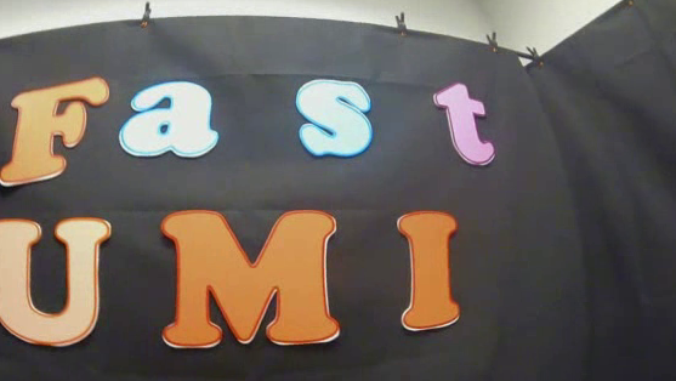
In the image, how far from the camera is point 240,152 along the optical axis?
29.67 inches

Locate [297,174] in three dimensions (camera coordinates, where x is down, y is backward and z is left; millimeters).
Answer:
(-37, -765, 78)

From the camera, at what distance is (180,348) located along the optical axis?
2.033 feet

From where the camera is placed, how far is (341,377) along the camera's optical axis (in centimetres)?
67.3

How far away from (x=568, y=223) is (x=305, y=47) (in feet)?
2.732

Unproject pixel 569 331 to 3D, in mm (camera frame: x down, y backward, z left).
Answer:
(384, -821, -627)

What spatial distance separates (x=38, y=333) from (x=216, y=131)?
0.609 meters

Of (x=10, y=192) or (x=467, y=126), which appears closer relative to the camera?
(x=10, y=192)

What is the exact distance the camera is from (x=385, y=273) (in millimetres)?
747

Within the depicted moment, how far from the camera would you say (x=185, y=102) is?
75.9cm

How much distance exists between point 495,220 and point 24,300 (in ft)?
3.413

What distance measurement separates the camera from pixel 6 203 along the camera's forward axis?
60.5 centimetres

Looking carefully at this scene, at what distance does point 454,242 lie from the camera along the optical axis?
80.2cm

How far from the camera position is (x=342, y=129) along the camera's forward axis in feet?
2.675

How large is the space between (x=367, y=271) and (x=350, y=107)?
1.295 feet

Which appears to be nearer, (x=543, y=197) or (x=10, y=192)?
(x=10, y=192)

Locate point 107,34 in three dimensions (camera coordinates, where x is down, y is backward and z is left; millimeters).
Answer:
(-461, -768, 540)

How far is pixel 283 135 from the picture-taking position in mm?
784

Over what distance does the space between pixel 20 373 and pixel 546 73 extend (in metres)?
1.677

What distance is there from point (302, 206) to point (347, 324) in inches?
10.76

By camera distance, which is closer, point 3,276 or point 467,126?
point 3,276
